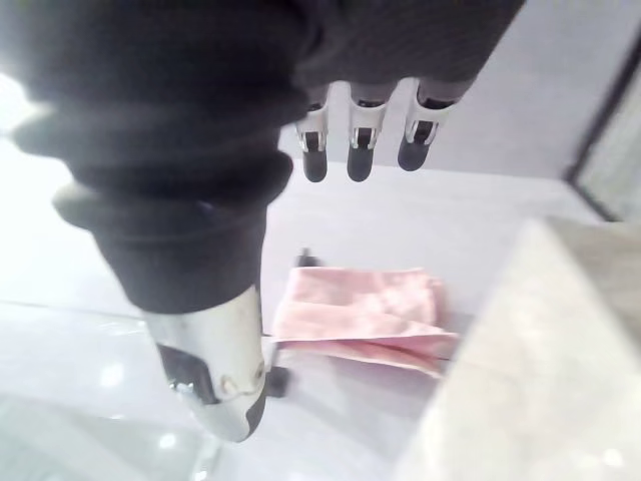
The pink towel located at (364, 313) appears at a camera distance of 0.656 m.
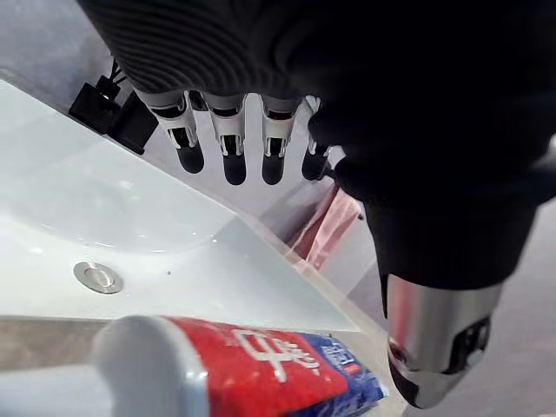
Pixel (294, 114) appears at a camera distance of 0.153 m.
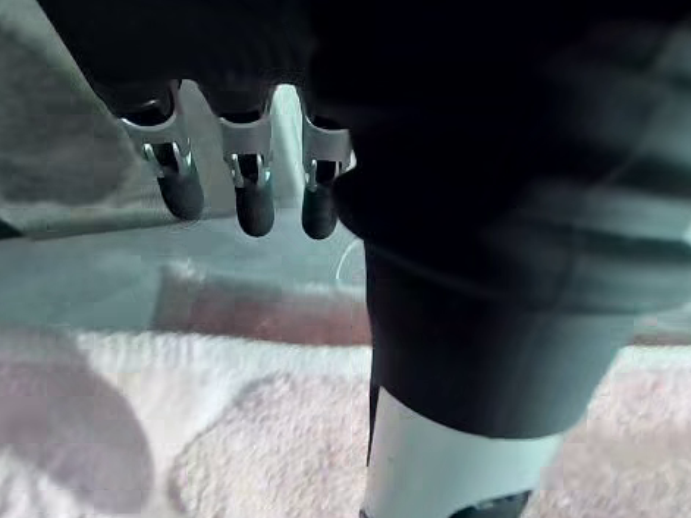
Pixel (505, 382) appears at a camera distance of 0.065 m.
